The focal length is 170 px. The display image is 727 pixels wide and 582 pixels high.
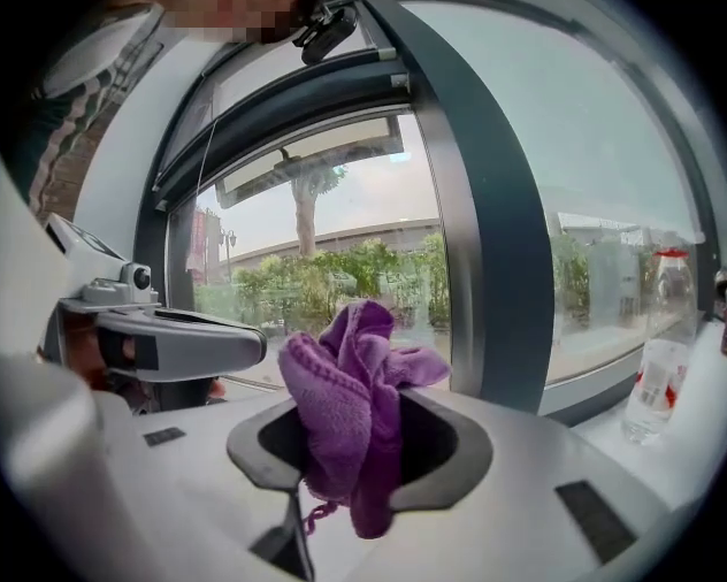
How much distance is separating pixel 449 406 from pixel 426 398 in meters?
0.01

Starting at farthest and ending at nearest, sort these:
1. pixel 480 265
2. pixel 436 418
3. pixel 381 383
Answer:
pixel 480 265, pixel 381 383, pixel 436 418

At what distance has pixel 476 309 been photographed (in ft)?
0.62

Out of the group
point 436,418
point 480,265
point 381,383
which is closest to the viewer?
point 436,418

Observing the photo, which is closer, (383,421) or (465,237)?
(383,421)

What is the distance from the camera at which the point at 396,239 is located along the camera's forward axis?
0.29 m

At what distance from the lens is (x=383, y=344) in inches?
3.55

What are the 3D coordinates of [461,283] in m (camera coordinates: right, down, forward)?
(0.131, -0.010, 0.214)

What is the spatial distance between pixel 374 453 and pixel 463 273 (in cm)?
21.7

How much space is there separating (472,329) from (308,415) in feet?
0.69

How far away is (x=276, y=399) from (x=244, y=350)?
4.5cm

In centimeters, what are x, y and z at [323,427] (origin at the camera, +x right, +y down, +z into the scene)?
(-1.7, 5.7, 6.1)

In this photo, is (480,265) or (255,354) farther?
(480,265)

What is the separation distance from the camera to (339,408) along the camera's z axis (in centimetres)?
6.3

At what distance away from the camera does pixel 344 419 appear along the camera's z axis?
62 millimetres

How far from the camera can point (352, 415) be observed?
6.3cm

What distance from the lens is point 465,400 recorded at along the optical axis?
0.06 meters

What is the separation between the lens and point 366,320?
3.88 inches

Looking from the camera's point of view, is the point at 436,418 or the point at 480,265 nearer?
the point at 436,418

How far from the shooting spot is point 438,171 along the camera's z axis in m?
0.22

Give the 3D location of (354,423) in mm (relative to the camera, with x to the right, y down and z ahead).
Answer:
(-4, 56, 62)

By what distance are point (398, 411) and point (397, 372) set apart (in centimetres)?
2.0

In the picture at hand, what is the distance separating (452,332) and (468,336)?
0.03 metres
